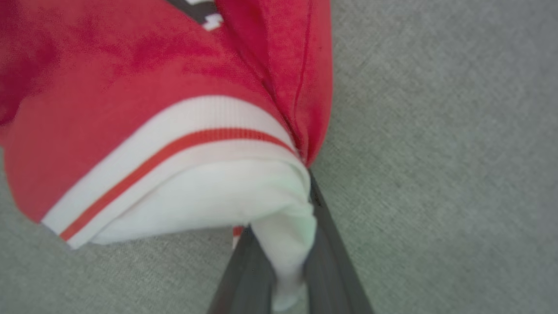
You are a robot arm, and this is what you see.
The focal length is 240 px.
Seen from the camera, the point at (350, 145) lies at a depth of 97 millimetres.
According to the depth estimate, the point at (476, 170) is 102 millimetres from the camera.
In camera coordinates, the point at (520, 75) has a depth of 99 millimetres.
